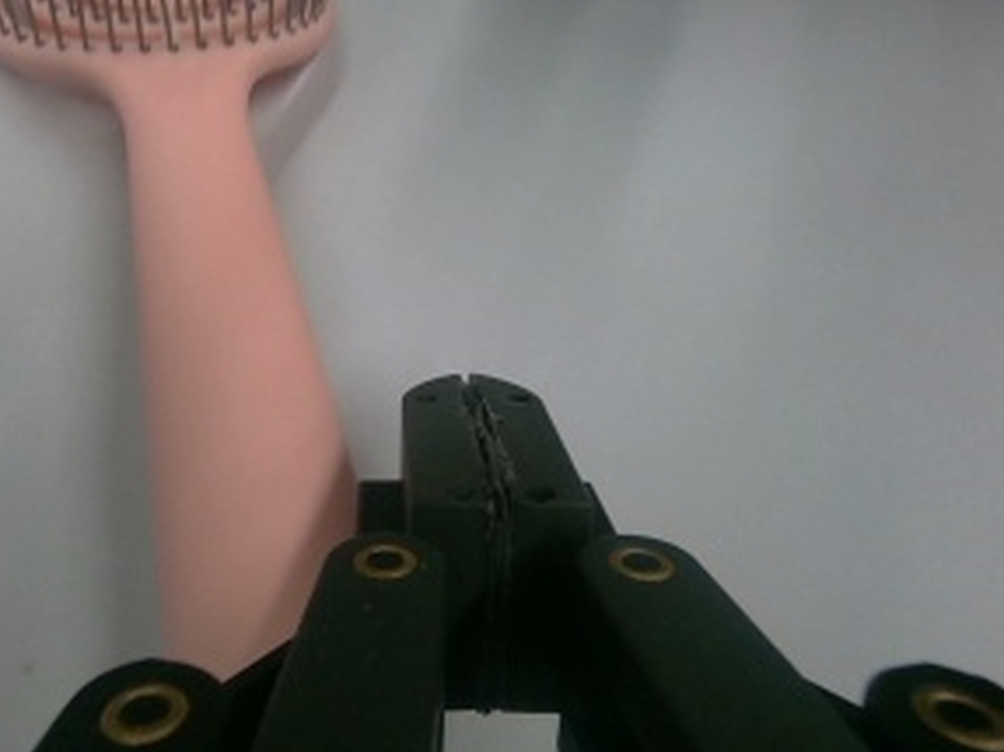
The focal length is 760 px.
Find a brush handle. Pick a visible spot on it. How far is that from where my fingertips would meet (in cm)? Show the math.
Where the fingertips would meet: pixel (463, 442), depth ≈ 11.4 cm
Brush handle: pixel (253, 470), depth ≈ 9.3 cm
Forward = object depth − fingertip depth = 9.3 − 11.4 = -2.1 cm
Right of the fingertips ≈ -2.7 cm
Down from the fingertips ≈ 0.2 cm
Distance = √(forward² + right² + down²) = √((-2.1)² + (-2.7)² + 0.2²) = 3.4 cm
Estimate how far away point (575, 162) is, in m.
0.166
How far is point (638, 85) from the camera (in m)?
0.179
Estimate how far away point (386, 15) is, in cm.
17.7
